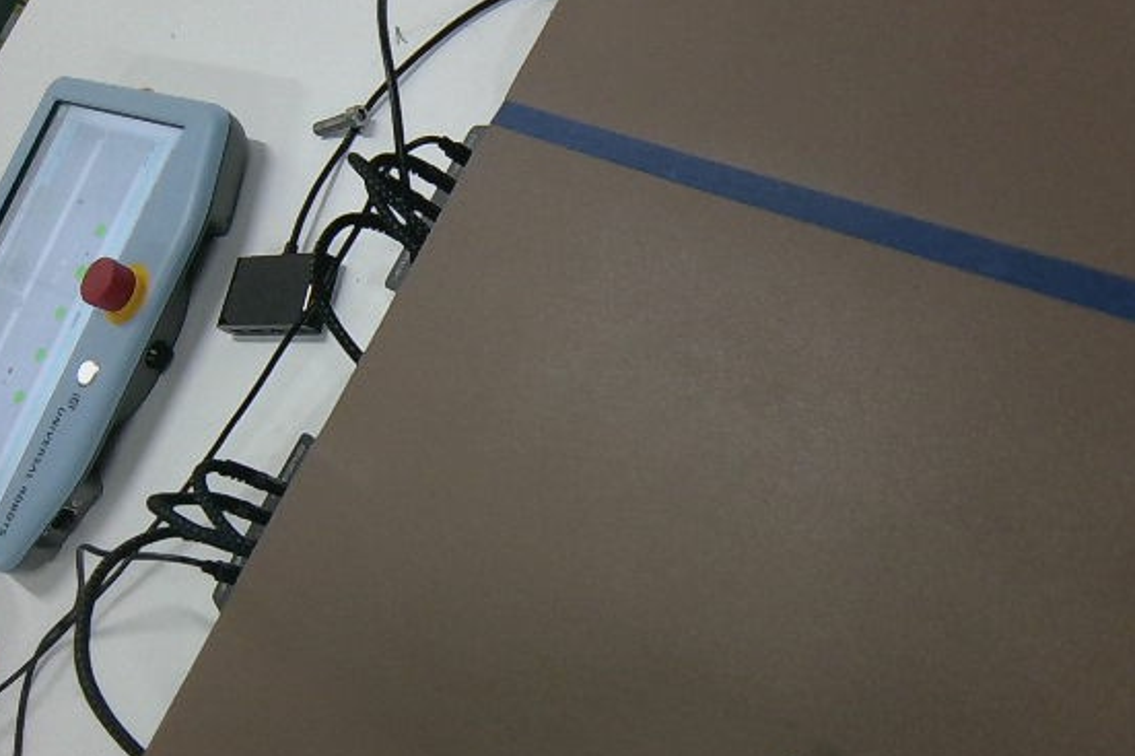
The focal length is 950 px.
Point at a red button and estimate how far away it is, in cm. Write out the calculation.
Location: (108, 283)
Edge pixels: (85, 274), (130, 296)
Span in pixels = √((130 - 85)² + (296 - 274)²) = 50 px
Actual span ≈ 2.7 cm
Depth = focal length · actual span / span in pixels = 950 · 2.7 / 50 = 51.3 cm
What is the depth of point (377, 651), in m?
0.30
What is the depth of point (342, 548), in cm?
31.6
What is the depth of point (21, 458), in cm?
55.4
